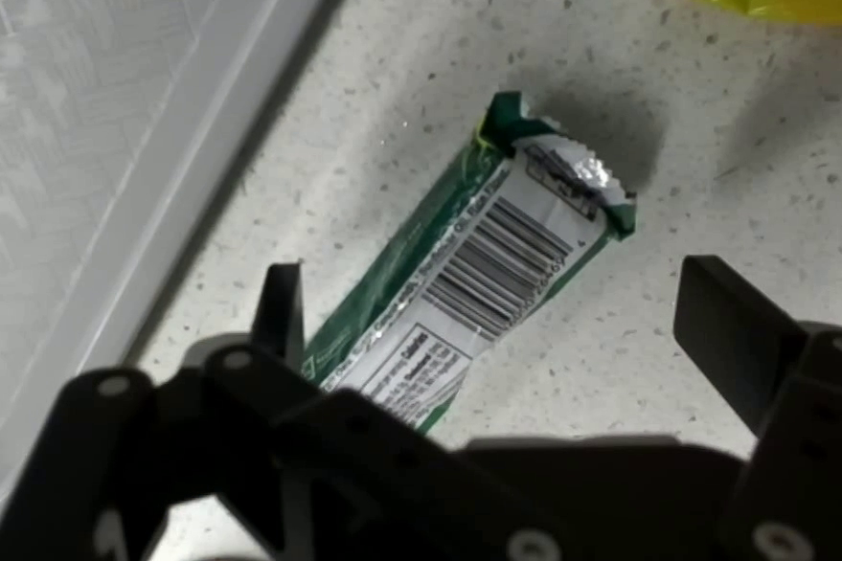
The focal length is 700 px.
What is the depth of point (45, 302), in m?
0.197
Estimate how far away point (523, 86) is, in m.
0.180
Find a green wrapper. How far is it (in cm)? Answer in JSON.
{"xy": [525, 210], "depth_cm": 16.7}
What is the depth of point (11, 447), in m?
0.210
